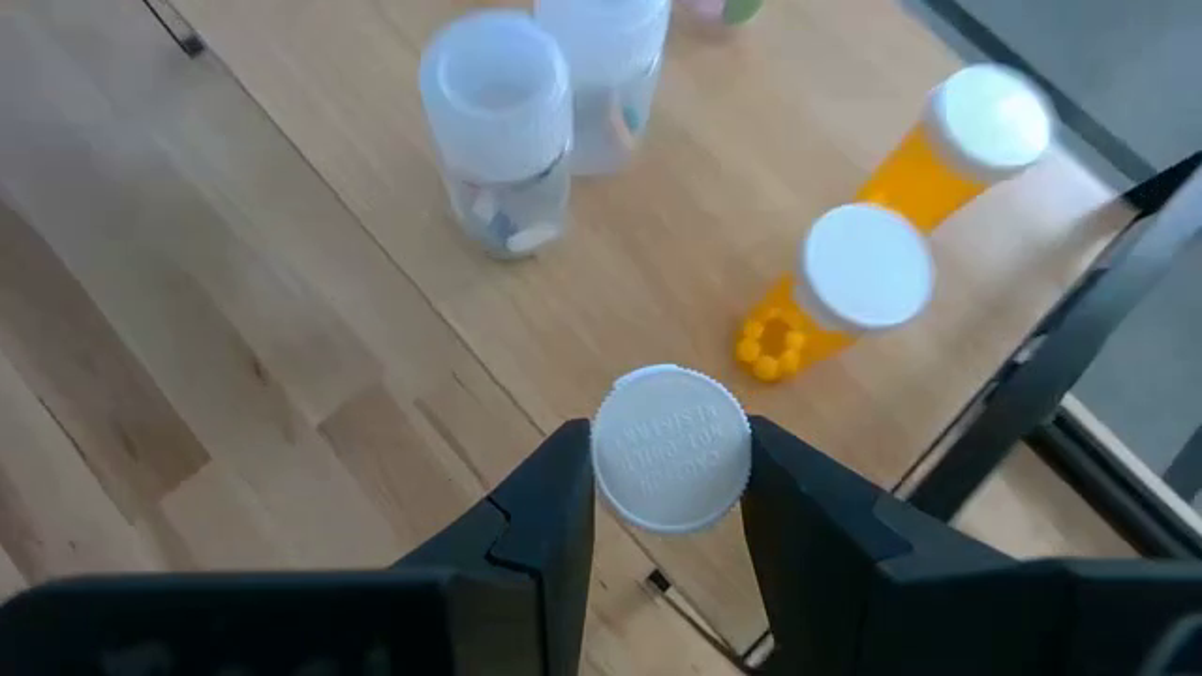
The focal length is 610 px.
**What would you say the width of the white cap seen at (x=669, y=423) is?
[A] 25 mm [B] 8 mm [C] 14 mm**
A

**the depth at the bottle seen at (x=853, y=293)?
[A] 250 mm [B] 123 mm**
B

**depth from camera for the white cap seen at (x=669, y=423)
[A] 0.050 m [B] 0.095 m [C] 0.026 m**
B

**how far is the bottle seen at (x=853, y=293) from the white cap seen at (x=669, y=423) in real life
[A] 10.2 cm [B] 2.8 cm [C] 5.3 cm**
C

